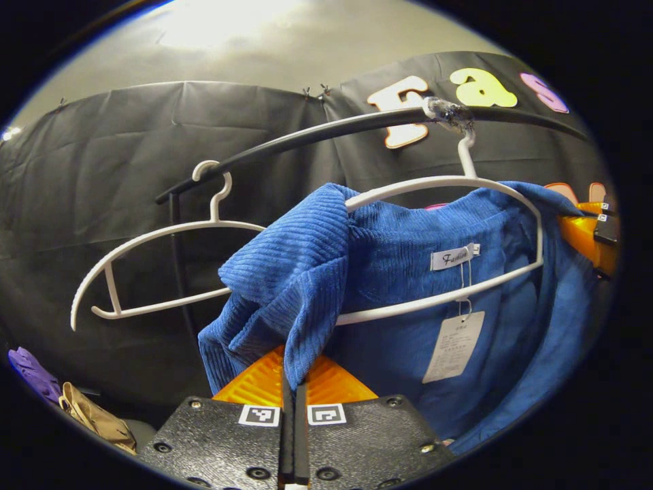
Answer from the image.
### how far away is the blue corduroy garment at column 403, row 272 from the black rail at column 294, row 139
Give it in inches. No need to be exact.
6 in

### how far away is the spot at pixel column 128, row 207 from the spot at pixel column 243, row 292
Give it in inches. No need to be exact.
23 in

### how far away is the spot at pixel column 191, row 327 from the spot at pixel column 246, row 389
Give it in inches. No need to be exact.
11 in

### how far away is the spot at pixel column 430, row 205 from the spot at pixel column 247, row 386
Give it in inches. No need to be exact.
25 in

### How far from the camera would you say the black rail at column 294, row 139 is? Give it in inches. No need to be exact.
7 in

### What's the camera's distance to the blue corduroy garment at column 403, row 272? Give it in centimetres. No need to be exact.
14 cm

